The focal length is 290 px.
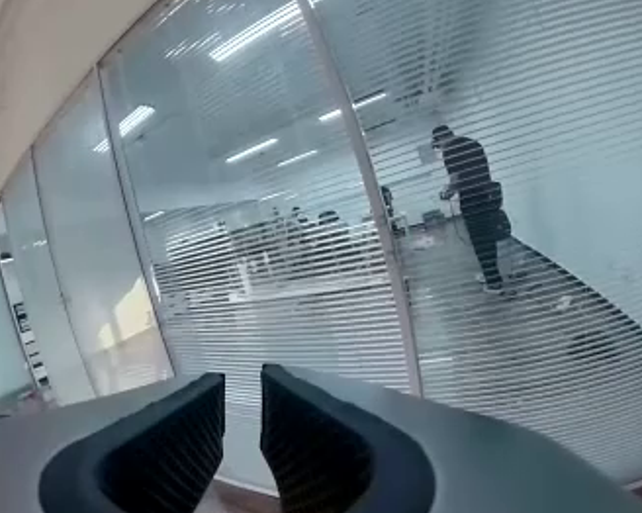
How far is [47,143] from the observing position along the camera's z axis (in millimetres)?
1359

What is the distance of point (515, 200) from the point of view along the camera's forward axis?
2.529 ft

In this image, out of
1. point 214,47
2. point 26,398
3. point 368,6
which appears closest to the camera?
point 368,6

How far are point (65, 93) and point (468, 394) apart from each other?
244.5 cm

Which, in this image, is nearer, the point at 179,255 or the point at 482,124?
the point at 482,124

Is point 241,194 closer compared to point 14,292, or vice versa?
point 241,194

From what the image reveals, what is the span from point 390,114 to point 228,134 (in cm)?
55.5

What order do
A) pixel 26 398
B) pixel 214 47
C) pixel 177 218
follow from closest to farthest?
pixel 214 47
pixel 177 218
pixel 26 398

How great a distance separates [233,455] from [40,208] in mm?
2130

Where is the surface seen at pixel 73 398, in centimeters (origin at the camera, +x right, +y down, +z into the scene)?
(-211.3, 137.0, 194.6)

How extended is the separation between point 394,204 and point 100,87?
1.53 m

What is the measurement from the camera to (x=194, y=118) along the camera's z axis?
3.237 feet

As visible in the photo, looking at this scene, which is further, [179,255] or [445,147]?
[179,255]

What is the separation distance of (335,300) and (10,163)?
115.74 inches

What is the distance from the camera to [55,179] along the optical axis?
1.39 meters

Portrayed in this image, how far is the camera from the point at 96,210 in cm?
128.0

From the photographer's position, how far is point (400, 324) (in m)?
0.93

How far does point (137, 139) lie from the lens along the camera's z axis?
1095 millimetres

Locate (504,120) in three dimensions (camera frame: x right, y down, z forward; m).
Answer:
(0.510, -0.346, 0.732)

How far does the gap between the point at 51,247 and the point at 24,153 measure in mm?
866

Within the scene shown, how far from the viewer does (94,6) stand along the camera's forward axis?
980 millimetres

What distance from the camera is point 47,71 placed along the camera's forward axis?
3.949ft

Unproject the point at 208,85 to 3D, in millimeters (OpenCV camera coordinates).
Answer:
(-395, -645, 939)
